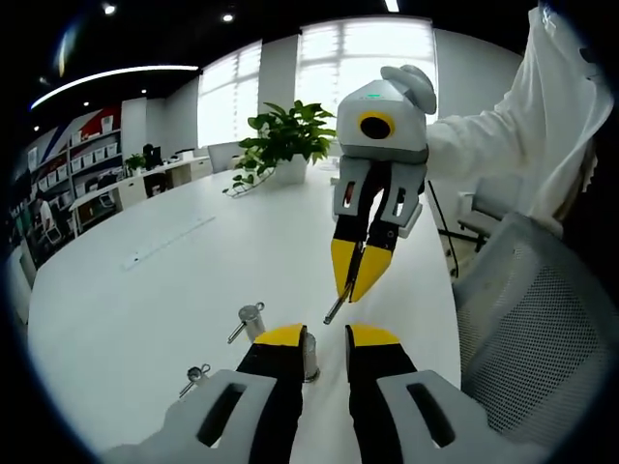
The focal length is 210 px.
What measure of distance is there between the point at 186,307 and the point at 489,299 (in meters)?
0.432

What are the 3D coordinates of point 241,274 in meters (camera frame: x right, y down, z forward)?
(-0.130, 0.062, 0.307)

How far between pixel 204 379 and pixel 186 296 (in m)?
0.187

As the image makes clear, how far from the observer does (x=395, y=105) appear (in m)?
0.111

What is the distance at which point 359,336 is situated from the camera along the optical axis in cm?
9.4

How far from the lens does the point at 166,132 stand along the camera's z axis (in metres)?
3.563

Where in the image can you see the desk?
(146, 289)

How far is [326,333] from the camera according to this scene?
0.218 m

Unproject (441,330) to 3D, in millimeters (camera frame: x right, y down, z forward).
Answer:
(154, 122, 210)

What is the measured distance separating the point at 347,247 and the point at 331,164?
1.336 meters

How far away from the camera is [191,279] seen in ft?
0.920

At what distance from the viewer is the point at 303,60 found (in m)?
1.953

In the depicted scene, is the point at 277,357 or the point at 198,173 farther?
the point at 198,173

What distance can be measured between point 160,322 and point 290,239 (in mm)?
292

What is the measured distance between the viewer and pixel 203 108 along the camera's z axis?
115.81 inches

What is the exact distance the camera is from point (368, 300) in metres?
0.267

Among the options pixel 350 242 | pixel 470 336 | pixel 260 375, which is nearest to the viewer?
pixel 260 375

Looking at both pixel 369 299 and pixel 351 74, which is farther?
pixel 351 74
